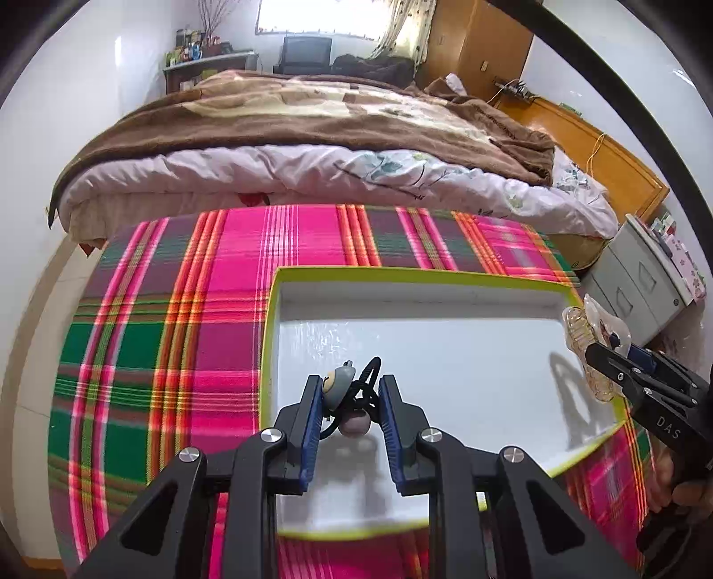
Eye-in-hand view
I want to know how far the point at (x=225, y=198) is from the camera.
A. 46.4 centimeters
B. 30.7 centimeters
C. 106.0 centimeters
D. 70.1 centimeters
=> A
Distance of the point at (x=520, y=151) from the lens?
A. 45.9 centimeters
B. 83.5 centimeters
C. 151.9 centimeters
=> B
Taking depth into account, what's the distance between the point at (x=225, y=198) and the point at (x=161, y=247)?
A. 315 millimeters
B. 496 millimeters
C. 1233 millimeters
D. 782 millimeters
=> A
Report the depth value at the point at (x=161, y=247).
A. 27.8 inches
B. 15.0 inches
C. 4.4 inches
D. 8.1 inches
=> D
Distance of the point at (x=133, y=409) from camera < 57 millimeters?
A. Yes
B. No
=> B
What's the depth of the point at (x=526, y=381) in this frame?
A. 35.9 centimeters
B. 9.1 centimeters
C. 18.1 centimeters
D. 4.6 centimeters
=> C
